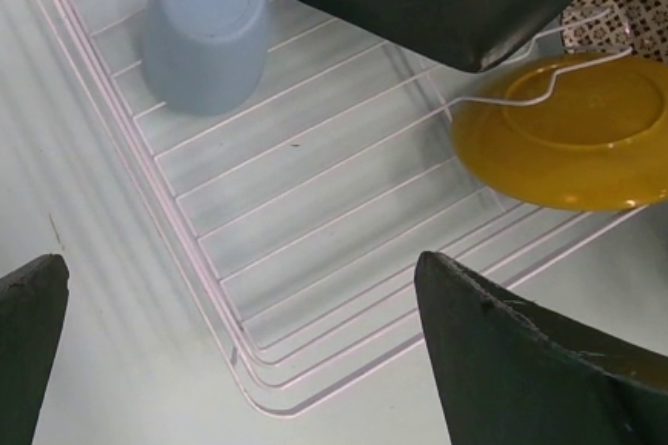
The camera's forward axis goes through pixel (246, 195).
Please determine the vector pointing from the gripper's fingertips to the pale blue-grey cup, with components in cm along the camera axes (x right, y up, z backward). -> (-1.9, 9.8, -14.7)
